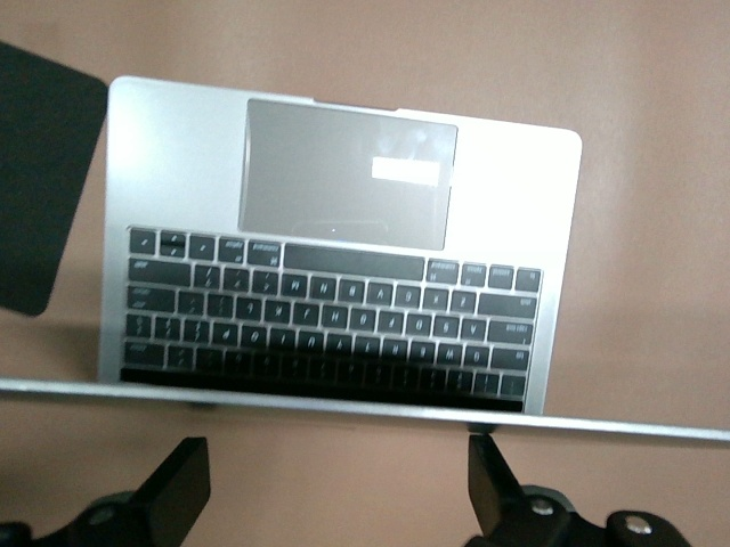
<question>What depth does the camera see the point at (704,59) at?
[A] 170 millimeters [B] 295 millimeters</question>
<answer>[B] 295 millimeters</answer>
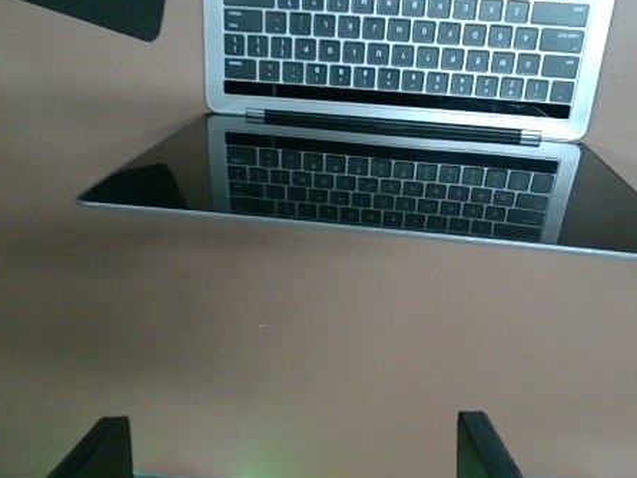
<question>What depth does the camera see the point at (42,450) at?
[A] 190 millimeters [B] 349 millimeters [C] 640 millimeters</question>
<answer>[C] 640 millimeters</answer>
